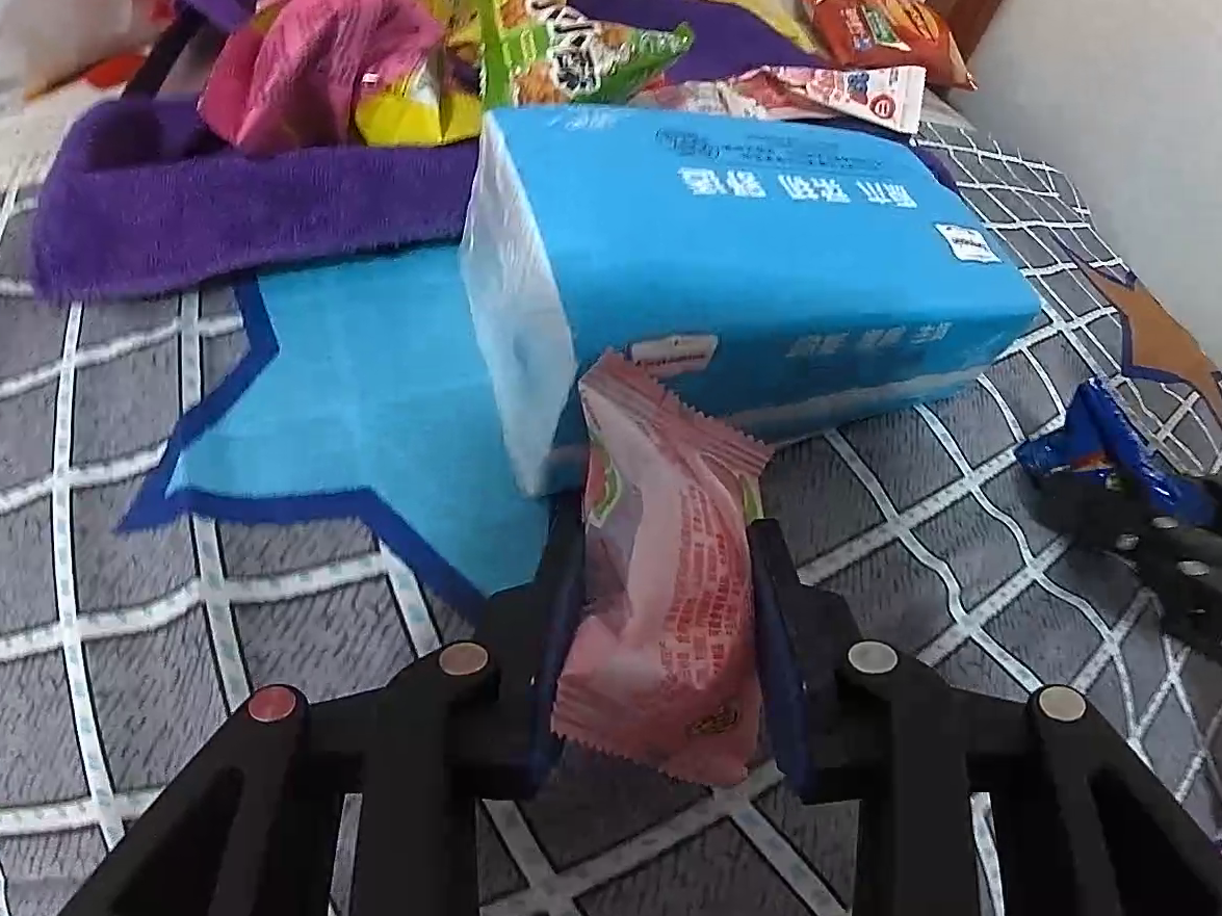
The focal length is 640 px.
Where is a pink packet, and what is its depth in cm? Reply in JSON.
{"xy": [660, 687], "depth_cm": 9.1}
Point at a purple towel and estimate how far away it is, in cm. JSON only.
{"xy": [146, 204], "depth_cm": 12.4}
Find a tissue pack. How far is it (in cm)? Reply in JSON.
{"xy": [793, 275], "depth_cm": 13.7}
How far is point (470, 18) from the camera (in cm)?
20.8
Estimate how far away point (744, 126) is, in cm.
17.3
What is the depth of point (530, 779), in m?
0.061
